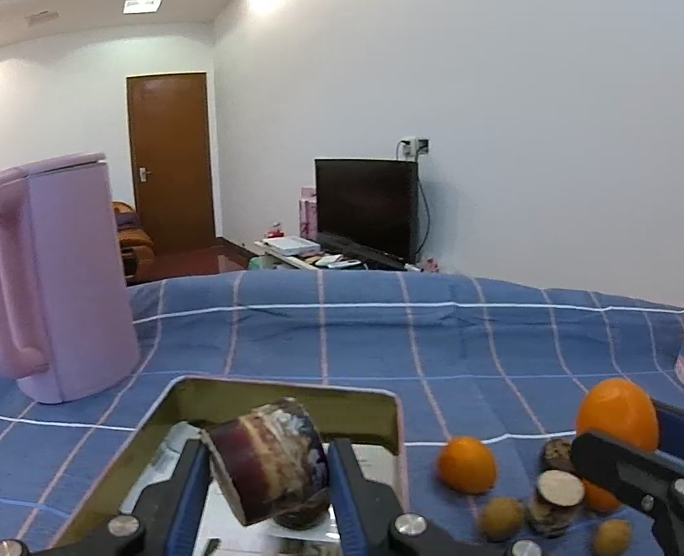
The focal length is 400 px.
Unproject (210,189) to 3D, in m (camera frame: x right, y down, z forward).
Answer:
(-1.413, -1.017, 4.173)

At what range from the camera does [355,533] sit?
7.4 centimetres

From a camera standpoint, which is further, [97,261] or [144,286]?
[144,286]

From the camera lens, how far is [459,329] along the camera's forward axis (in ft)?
1.304

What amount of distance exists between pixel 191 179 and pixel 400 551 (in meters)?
4.421

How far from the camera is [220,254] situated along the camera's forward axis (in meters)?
4.048

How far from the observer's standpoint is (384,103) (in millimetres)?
1854

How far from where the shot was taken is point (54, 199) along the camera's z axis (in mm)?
245

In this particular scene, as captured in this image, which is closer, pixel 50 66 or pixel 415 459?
pixel 415 459

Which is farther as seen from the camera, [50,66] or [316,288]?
[50,66]

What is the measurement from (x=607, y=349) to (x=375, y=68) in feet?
6.098

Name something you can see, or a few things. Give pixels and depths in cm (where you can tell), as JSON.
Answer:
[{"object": "tin tray", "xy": [292, 393]}, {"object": "blue checked cloth", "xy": [343, 329], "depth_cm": 39.2}]

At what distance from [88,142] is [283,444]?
14.068ft

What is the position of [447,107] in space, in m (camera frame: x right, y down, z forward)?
(0.467, -0.729, 1.538)

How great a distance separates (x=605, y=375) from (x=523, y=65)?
4.128ft

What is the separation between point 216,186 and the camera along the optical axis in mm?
4191

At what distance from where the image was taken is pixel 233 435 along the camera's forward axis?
4.01 inches

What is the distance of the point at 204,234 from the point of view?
4236 mm
